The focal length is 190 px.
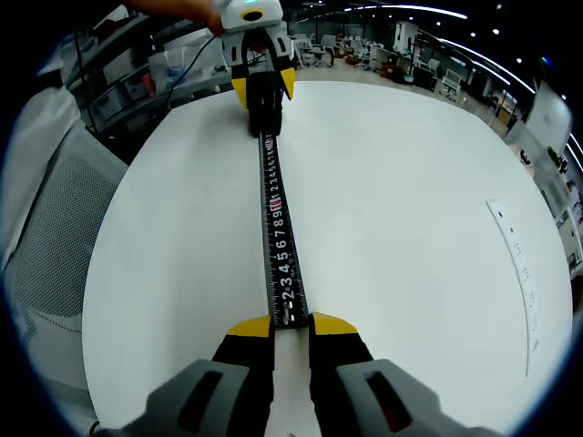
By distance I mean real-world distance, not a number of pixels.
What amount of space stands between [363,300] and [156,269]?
18.7 cm

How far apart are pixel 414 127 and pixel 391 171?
0.175m

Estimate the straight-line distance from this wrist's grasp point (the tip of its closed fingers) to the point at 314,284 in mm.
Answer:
26

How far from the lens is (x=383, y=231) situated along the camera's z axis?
0.166 m

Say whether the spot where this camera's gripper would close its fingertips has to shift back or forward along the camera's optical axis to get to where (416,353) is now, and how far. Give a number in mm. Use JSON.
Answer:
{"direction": "back", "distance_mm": 20}

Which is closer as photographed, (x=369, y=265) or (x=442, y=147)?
(x=369, y=265)

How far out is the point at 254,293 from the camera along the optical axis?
0.458ft

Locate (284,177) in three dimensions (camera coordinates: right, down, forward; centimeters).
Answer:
(-1.1, -5.0, 20.3)

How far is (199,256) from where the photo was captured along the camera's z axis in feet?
0.512

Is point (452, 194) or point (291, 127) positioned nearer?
point (452, 194)

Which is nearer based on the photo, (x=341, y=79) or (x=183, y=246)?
(x=183, y=246)

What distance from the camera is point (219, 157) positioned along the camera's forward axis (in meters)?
0.231

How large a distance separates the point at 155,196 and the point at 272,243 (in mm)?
179

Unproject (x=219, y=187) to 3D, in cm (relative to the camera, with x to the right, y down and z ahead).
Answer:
(-8.5, -4.2, 20.0)

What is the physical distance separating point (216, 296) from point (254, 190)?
11.0 centimetres

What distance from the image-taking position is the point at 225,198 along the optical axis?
19.1 cm

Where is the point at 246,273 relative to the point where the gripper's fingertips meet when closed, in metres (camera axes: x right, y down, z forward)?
(-0.043, -0.023, 0.023)

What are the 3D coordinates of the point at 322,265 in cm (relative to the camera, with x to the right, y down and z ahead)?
(2.1, 3.2, 15.1)

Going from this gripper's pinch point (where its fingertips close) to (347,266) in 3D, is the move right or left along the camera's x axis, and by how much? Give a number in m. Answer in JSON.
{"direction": "right", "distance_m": 0.038}

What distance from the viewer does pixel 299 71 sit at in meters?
2.844

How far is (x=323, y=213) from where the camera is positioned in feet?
0.582

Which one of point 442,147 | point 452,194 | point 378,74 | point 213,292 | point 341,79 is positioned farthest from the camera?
point 378,74

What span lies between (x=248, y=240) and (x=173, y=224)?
0.294 ft

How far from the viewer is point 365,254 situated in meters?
0.154

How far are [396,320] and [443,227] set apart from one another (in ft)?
0.389

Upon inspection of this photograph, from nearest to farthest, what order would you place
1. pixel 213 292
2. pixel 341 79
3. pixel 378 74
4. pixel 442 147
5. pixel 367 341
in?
pixel 367 341 < pixel 213 292 < pixel 442 147 < pixel 341 79 < pixel 378 74

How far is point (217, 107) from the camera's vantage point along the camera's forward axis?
0.334m
